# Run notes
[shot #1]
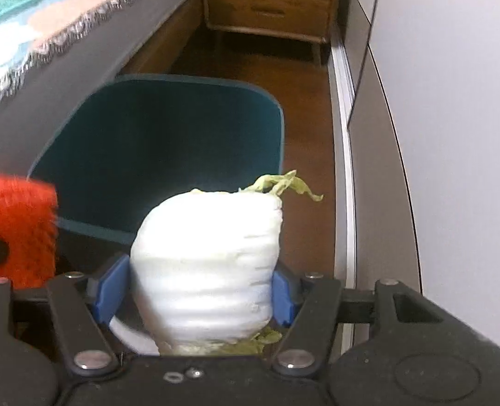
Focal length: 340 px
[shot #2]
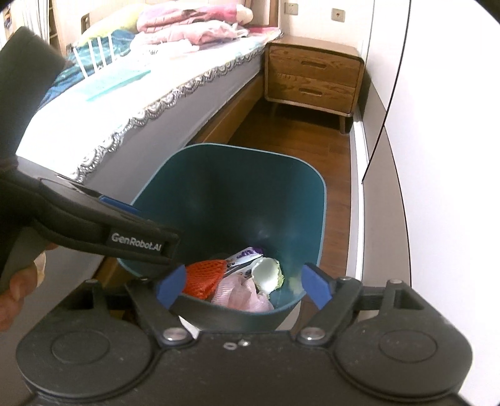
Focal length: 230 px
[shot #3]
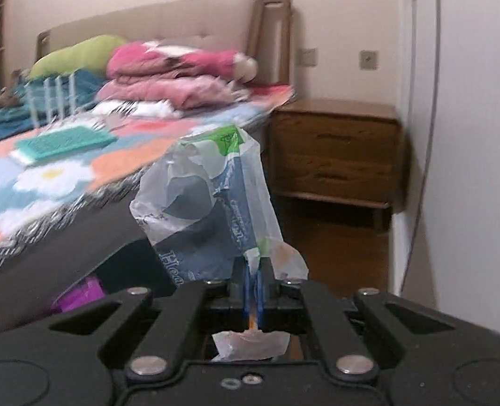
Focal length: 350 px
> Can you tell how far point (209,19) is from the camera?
1.427 meters
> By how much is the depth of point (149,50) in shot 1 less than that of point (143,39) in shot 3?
0.771 meters
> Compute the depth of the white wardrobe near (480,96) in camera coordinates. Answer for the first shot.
0.237 meters
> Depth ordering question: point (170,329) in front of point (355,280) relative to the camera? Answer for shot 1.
yep
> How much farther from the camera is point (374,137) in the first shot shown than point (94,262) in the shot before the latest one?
0.244 meters
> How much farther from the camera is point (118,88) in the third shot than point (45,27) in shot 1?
0.645 meters
